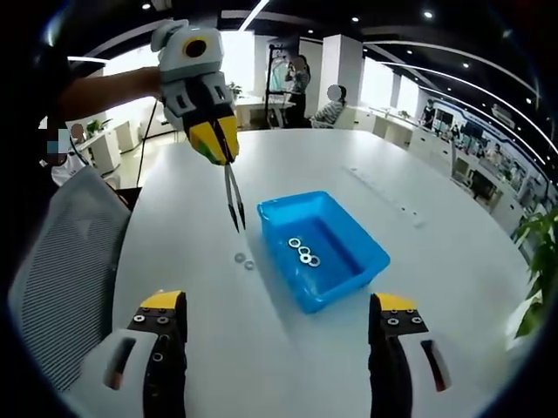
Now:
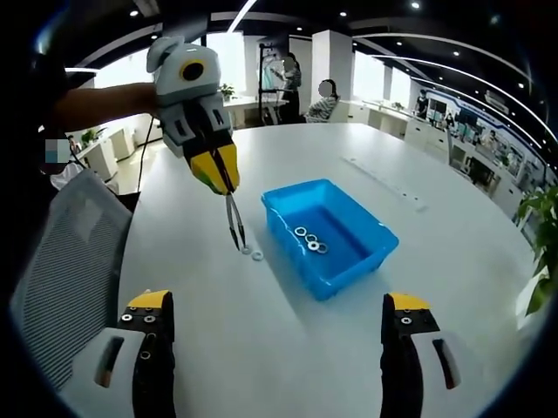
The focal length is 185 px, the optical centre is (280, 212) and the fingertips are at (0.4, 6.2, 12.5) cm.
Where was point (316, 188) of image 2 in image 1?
[313, 200]
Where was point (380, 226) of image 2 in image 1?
[373, 243]
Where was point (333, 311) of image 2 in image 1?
[320, 324]
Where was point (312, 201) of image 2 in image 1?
[309, 212]
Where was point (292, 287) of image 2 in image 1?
[282, 299]
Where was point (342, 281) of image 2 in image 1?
[331, 296]
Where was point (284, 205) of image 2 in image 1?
[280, 216]
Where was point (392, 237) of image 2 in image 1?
[384, 255]
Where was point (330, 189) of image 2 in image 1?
[327, 201]
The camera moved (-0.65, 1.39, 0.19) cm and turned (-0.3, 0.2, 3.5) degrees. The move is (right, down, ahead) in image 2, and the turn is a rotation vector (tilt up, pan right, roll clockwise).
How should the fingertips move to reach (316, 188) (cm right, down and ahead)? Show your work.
Same point in image 1: (313, 200)
Lens distortion: small
Corrected for the turn = (313, 200) rotated by (0.3, -0.2, -3.5) degrees = (312, 197)
Disparity in y = 197 - 188 = 9 px, too small to triangulate
Depth by eye ≈ 30.4 cm
Right of the camera ≈ 6.0 cm
Down from the camera ≈ -4.1 cm
Offset = (right, down, depth) - fingertips = (6.0, -4.1, 30.4) - (0.4, 6.2, 12.5) = (5.6, -10.3, 17.9) cm
Between the fingers? no
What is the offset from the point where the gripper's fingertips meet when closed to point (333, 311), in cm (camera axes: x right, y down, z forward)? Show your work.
Same point in image 1: (320, 324)
Lens distortion: too large to triangulate
Depth by eye ≈ 18.1 cm
Right of the camera ≈ 6.0 cm
Down from the camera ≈ 11.1 cm
Offset = (right, down, depth) - fingertips = (6.0, 11.1, 18.1) - (0.4, 6.2, 12.5) = (5.6, 4.9, 5.6) cm
Between the fingers? no
